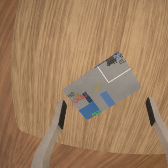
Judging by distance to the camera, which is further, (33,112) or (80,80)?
(33,112)

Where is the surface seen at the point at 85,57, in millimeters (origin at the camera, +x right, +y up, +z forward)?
(1, 30, 142)

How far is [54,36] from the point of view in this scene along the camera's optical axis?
0.458ft

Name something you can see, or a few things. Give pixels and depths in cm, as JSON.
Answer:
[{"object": "card", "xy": [102, 86], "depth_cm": 14.9}]

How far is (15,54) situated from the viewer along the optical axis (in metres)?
0.15

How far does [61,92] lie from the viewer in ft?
0.53

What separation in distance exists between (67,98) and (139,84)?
0.09 metres

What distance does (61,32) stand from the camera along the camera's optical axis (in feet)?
0.45

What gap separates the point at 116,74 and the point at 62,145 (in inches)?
5.91

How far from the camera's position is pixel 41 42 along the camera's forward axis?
0.14 m

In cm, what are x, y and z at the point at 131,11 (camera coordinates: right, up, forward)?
(5.2, 8.4, 11.7)

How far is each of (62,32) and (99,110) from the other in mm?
110

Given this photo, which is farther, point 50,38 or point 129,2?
point 50,38

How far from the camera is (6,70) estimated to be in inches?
6.56

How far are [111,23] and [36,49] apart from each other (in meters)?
0.10

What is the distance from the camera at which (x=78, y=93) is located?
15.7 centimetres

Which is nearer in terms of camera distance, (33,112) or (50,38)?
(50,38)

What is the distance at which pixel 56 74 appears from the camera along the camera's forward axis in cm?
15.4
